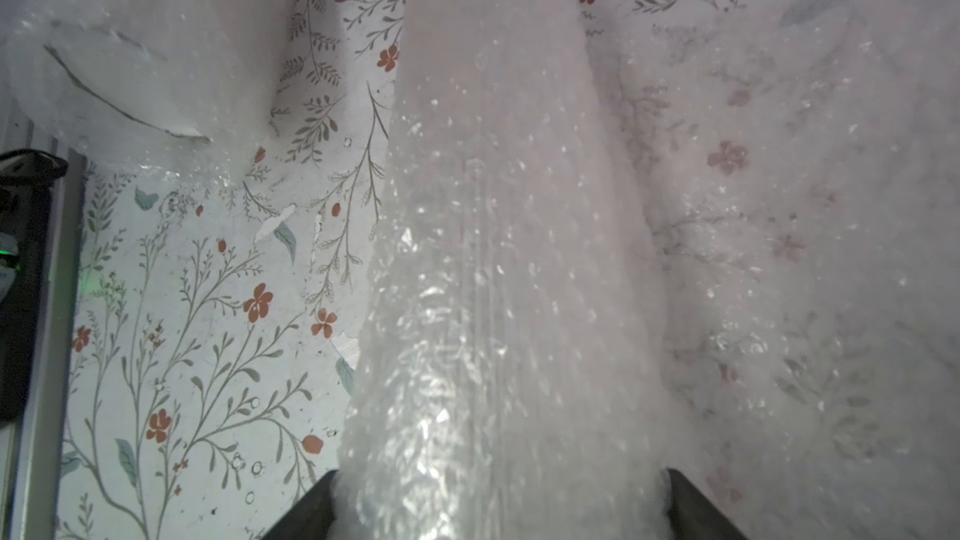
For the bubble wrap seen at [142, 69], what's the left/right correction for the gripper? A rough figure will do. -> 19 cm left.
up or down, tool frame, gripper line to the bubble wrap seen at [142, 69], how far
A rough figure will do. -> 10 cm up.
